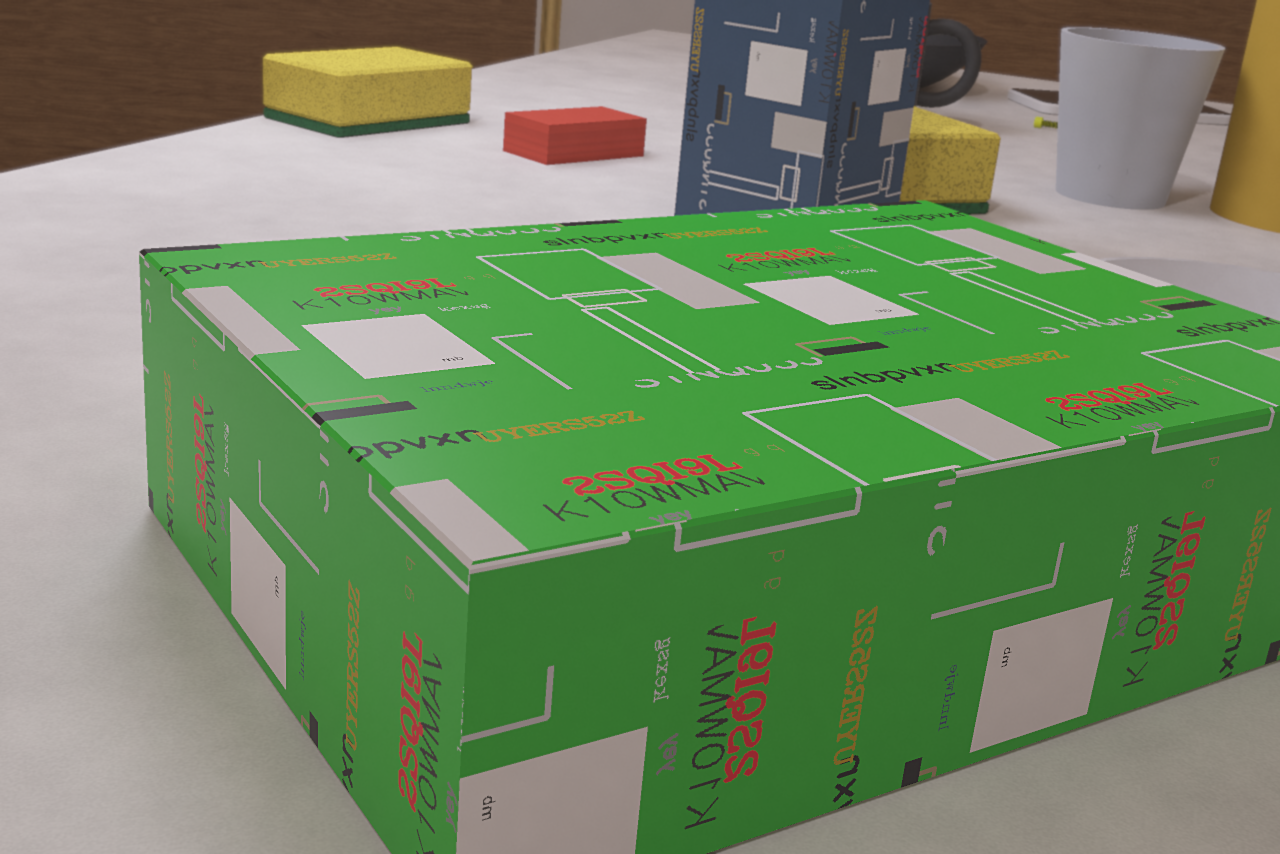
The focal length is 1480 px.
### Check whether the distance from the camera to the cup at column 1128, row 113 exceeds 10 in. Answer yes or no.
yes

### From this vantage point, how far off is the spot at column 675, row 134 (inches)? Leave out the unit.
34.2

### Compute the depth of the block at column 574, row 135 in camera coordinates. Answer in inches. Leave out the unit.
29.9

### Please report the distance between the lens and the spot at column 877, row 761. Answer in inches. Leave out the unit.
10.2

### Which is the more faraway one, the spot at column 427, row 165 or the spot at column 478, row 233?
spot at column 427, row 165

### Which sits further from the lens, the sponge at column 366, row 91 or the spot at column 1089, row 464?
sponge at column 366, row 91

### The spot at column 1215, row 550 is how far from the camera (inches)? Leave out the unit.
11.6

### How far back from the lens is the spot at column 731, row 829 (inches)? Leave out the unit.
9.6

